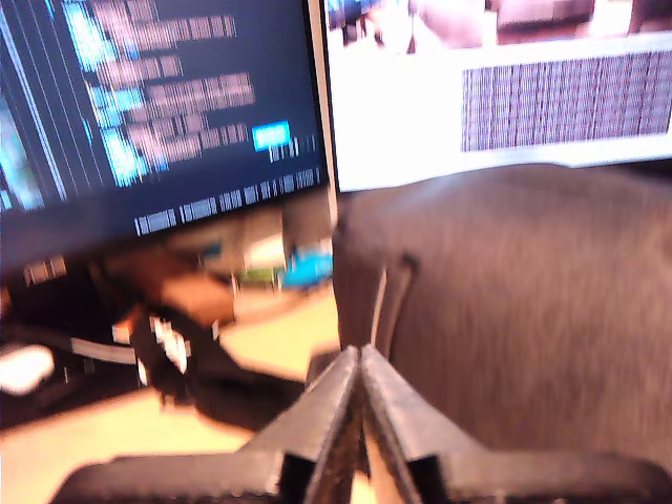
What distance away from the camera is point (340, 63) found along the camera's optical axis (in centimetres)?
54.5

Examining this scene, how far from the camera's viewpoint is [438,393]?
0.977 feet

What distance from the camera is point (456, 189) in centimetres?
39.4

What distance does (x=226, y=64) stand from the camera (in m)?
0.469

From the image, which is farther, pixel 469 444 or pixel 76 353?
pixel 76 353

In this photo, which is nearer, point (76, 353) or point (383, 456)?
point (383, 456)

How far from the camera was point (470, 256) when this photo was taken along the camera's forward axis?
0.305 m

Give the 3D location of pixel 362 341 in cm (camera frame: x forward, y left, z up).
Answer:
(37.2, -1.5, -6.6)

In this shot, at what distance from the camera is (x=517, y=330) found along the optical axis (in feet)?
0.855

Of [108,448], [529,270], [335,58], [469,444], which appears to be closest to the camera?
[469,444]

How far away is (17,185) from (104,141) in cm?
7.8

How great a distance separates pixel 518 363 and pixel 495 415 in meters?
0.034

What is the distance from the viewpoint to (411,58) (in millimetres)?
551

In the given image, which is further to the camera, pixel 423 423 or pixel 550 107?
pixel 550 107

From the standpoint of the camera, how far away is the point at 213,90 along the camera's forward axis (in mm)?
470

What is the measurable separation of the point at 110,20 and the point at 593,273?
16.22 inches

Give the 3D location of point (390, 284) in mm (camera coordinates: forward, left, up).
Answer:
(342, -34, -19)

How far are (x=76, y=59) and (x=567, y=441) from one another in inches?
17.46

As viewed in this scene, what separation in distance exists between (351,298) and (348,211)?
100 millimetres

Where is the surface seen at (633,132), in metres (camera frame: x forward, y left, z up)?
(0.615, -0.374, 0.161)

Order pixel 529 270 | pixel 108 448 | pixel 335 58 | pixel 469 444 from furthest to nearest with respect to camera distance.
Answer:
pixel 335 58
pixel 108 448
pixel 529 270
pixel 469 444

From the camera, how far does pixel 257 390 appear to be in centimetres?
41.3

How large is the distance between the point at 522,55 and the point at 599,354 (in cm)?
44.5
